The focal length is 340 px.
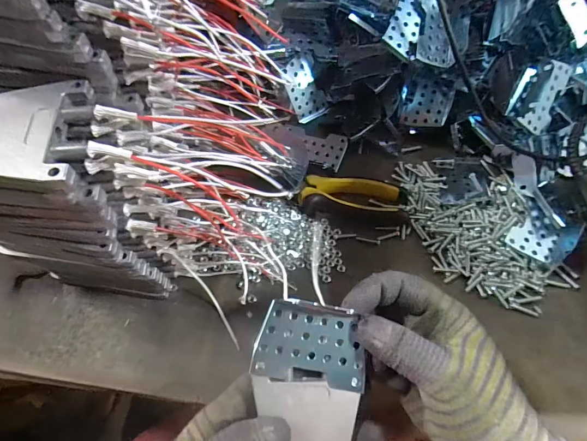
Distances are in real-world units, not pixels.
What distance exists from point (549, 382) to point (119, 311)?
13.82 inches

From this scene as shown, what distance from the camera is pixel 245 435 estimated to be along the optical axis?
0.171 m

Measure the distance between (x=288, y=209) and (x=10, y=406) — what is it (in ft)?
3.374

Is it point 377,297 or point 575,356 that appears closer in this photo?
point 377,297

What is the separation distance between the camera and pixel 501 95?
340 millimetres

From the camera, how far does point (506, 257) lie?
0.307 m

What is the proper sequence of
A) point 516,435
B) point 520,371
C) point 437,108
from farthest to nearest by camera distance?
point 437,108
point 520,371
point 516,435

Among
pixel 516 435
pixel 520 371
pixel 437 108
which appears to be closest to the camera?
pixel 516 435

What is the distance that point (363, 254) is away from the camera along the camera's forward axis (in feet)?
1.053

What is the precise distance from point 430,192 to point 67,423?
3.611 ft

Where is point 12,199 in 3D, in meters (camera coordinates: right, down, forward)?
(-0.143, -0.011, 0.174)

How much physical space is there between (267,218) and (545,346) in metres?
0.256

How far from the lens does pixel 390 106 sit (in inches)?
14.32

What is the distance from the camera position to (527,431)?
0.603 ft

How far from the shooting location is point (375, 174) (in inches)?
14.25

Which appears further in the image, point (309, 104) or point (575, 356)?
point (309, 104)

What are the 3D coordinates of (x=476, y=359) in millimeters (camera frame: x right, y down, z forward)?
(104, 79, 194)

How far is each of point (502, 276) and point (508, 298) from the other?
0.061 ft

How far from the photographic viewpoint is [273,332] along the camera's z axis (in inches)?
8.14

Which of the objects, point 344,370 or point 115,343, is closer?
point 344,370

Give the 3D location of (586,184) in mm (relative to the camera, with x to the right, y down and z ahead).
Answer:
(269, -33, 314)

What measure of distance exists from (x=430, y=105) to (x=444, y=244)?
0.490ft

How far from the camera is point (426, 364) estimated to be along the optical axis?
0.191 metres
